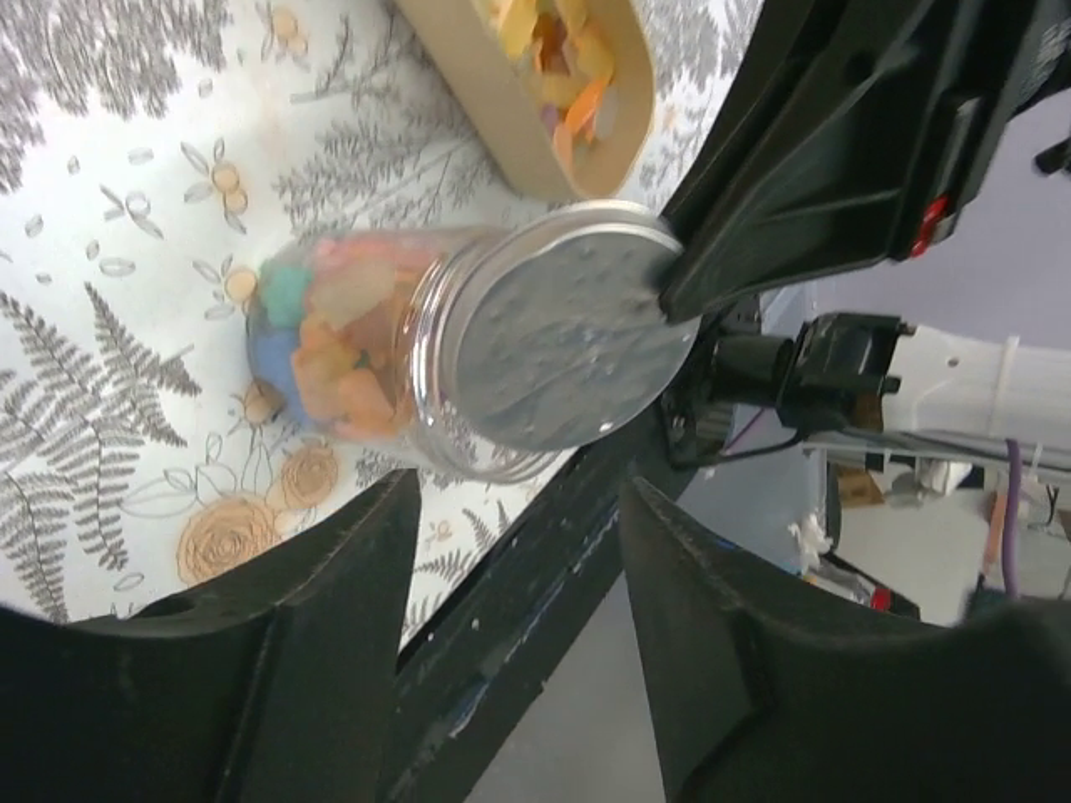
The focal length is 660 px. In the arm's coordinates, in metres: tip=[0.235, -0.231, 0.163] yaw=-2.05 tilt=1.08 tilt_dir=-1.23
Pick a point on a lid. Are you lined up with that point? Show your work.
Lid: pixel (559, 343)
Spot straight below the gripper: (208, 413)
Gap right in the picture ≈ 0.046 m
Gap up in the picture ≈ 0.028 m
Picture right, in the arm's axes = (cos(yaw), sin(yaw)) = (cos(-2.05), sin(-2.05)) = (-0.461, -0.887)
Picture up, in the arm's axes = (-sin(yaw), cos(yaw)) = (0.887, -0.461)
Move = gap right · picture right + gap up · picture up = 0.046 · (-0.461, -0.887) + 0.028 · (0.887, -0.461) = (0.004, -0.054) m
Target = tip + move = (0.235, -0.231) + (0.004, -0.054) = (0.239, -0.285) m
Length of the move = √(0.004² + (-0.054)²) = 0.054 m
Lined up (within 0.02 m)? 0.054 ≥ 0.02, so no
